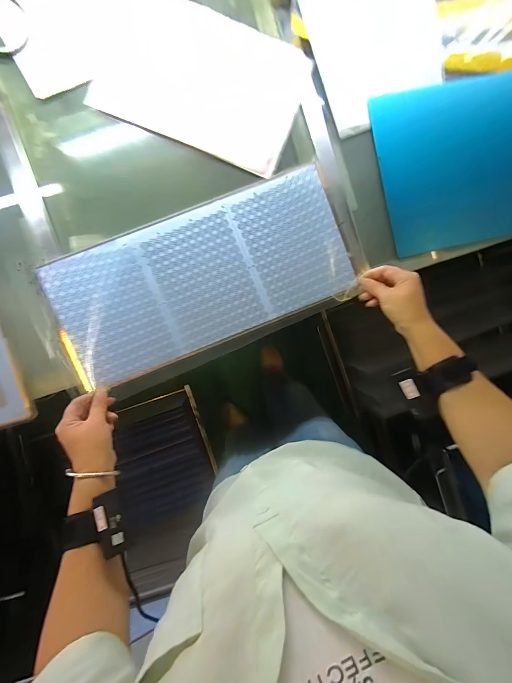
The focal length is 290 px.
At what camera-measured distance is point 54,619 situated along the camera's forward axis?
0.306 m

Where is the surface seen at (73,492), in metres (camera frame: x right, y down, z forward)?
(-0.237, 0.196, 0.377)

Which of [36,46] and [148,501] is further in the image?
[148,501]

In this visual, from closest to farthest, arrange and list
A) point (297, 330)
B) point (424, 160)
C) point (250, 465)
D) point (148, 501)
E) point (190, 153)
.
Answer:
point (250, 465) < point (190, 153) < point (424, 160) < point (148, 501) < point (297, 330)

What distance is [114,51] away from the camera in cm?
47.8

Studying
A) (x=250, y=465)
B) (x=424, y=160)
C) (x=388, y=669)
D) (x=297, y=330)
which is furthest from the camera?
(x=297, y=330)

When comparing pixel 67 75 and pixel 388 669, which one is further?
pixel 67 75

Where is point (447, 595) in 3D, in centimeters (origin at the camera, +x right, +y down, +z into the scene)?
(11.4, 15.2, 17.4)

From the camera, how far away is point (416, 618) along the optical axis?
0.173 meters

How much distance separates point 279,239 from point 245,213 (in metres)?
0.073

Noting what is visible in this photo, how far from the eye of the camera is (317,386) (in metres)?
1.210

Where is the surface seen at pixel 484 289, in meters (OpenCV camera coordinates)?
(0.881, -0.202, 1.122)

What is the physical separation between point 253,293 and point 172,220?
0.608 feet

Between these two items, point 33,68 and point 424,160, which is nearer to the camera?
point 33,68

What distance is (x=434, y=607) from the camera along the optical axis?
0.565 ft

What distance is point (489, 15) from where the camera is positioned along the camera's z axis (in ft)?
1.661

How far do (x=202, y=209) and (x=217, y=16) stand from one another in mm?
312

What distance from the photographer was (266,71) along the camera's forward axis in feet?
1.639

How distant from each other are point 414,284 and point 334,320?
0.614 metres

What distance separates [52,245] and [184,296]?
23.5cm

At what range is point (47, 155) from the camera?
0.487 metres

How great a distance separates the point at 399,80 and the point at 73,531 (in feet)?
2.927

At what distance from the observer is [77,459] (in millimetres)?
397
